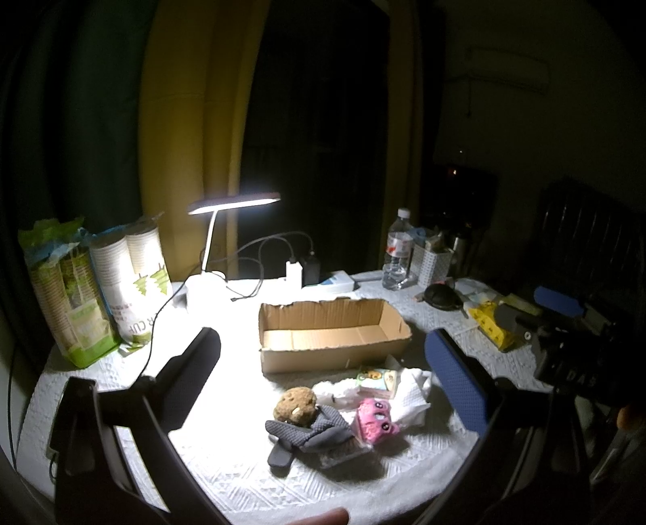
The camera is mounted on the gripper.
Tell me the distance from the viewpoint to point (369, 276). I need it in metres.
Answer:
About 0.73 m.
Would you say point (408, 436) or point (327, 291) is farther from the camera?
Answer:
Point (327, 291).
camera to point (416, 324) distance pls
I need it in metres.
Answer:
About 0.54 m.
What is the depth value of point (145, 349) in metres?
Answer:
About 0.36 m.
Estimate depth: point (309, 51). I need it in metres.
Answer:
About 0.70 m.
What is the depth value of point (245, 372) in metres?
Answer:
About 0.37 m.
Can you measure point (145, 349) to point (408, 436) in metres?
Answer:
About 0.48 m.
Can you measure point (309, 51) to point (327, 291) in metres?
Answer:
About 0.89 m.
